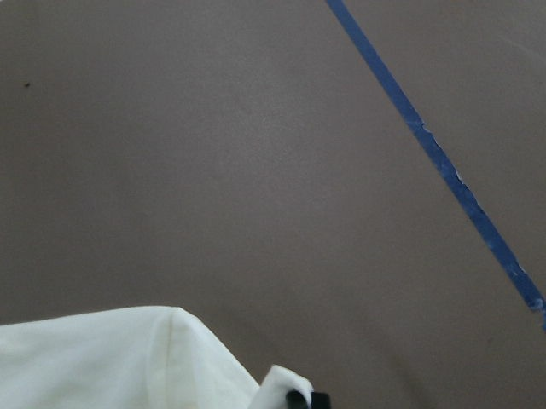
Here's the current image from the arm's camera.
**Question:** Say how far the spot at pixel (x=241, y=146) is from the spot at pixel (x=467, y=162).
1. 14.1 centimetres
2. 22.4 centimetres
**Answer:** 1. 14.1 centimetres

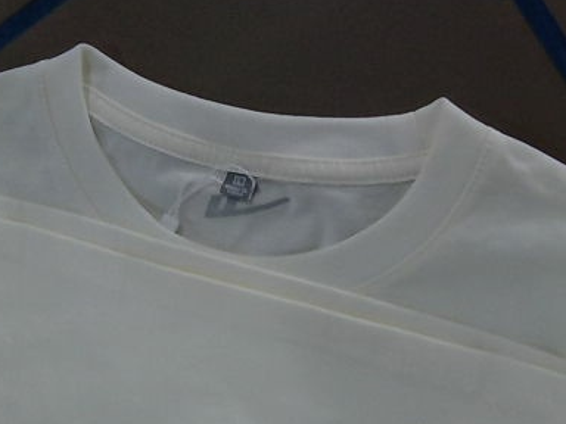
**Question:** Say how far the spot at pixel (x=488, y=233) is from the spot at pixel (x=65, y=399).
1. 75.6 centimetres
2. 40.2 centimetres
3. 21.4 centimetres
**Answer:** 3. 21.4 centimetres

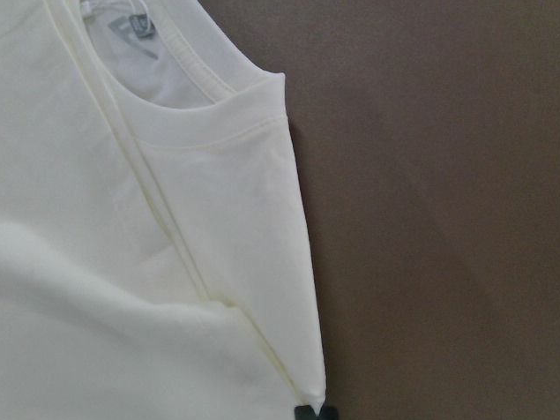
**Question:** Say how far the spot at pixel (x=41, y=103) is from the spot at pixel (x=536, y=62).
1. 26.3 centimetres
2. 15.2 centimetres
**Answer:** 1. 26.3 centimetres

